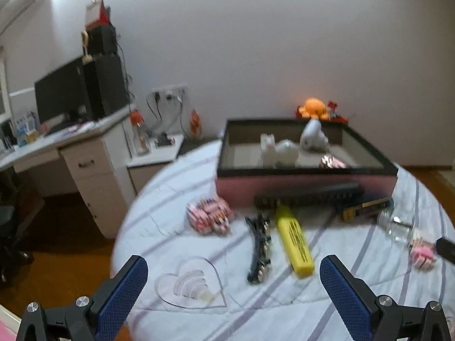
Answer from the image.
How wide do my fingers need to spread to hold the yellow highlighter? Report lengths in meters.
0.025 m
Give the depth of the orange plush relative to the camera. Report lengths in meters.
1.138 m
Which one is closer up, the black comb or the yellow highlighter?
the yellow highlighter
